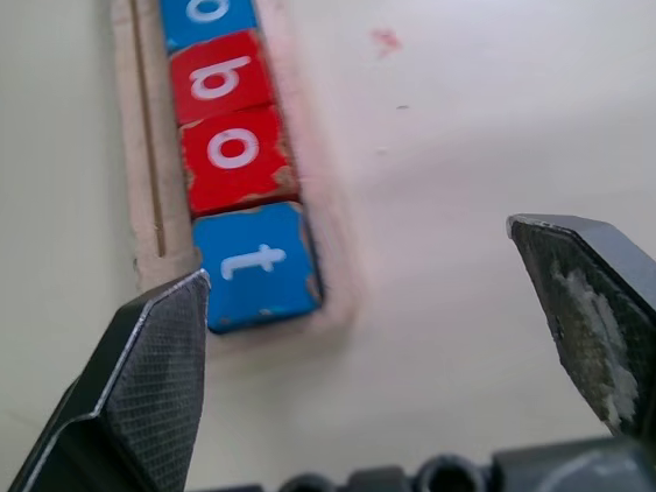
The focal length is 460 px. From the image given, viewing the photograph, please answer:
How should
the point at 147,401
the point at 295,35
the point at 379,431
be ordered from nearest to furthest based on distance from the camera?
the point at 147,401 < the point at 379,431 < the point at 295,35

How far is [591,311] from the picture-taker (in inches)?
2.94

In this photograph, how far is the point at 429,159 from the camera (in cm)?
15.0

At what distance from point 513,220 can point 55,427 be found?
0.304 feet

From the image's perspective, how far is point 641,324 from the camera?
63mm

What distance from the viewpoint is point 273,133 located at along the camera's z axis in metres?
0.145

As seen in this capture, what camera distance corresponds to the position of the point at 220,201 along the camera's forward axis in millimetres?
136

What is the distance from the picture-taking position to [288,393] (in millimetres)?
120

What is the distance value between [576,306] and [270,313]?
74mm

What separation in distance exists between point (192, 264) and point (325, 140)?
0.057 meters

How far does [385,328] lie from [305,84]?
3.37 inches

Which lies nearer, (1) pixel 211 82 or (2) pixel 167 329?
(2) pixel 167 329

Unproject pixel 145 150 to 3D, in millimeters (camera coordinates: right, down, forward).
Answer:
(-57, -30, 142)

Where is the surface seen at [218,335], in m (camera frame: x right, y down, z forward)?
(-0.030, 0.024, 0.125)

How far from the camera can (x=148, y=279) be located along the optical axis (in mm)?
128

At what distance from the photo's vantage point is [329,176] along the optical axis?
5.64 inches

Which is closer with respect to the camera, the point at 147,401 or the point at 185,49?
the point at 147,401

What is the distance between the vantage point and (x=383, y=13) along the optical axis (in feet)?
0.565

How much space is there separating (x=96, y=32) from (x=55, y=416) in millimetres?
148

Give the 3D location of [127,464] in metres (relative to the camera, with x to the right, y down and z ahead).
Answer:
(-0.028, 0.030, 0.062)

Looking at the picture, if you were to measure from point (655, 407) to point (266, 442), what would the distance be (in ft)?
0.275

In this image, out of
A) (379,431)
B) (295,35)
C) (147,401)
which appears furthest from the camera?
(295,35)
